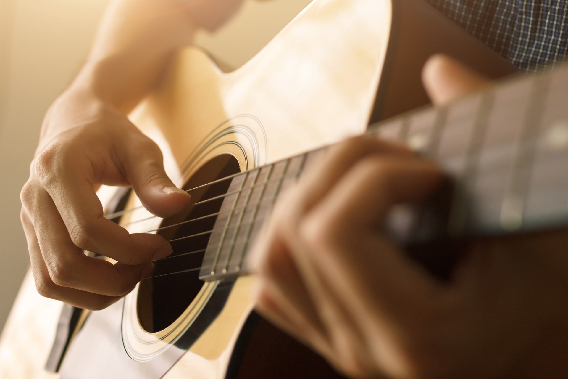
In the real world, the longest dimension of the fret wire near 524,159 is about 0.048 m.
